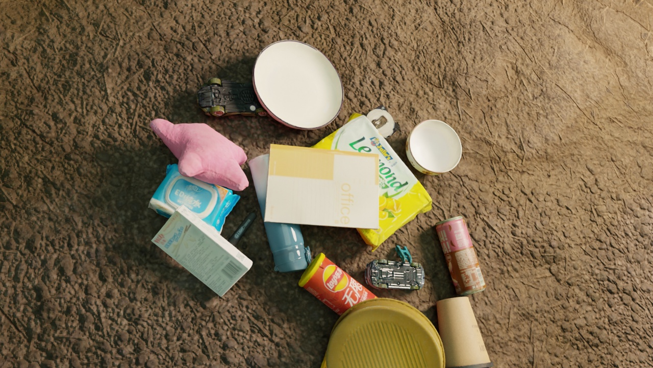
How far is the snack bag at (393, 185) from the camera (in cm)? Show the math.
Opposite edges: (334, 131), (402, 226)
Real span ≈ 22.5 cm
Apparent span = sqrt((402 - 334)^2 + (226 - 131)^2) = 117 px
Focal length ≈ 470 px
Depth = focal length * real span / apparent span = 470 * 22.5 / 117 = 90.4 cm
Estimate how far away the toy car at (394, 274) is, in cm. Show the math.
Opposite edges: (364, 273), (424, 276)
Real span ≈ 11.5 cm
Apparent span = sqrt((424 - 364)^2 + (276 - 273)^2) = 60 px
Depth = focal length * real span / apparent span = 470 * 11.5 / 60 = 90.1 cm
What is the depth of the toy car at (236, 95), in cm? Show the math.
Opposite edges: (197, 99), (257, 99)
Real span ≈ 11.7 cm
Apparent span = 257 - 197 = 60 px
Depth = focal length * real span / apparent span = 470 * 11.7 / 60 = 91.7 cm
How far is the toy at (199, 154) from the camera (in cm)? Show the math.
Opposite edges: (151, 129), (247, 157)
Real span ≈ 17.6 cm
Apparent span = sqrt((247 - 151)^2 + (157 - 129)^2) = 100 px
Depth = focal length * real span / apparent span = 470 * 17.6 / 100 = 82.7 cm
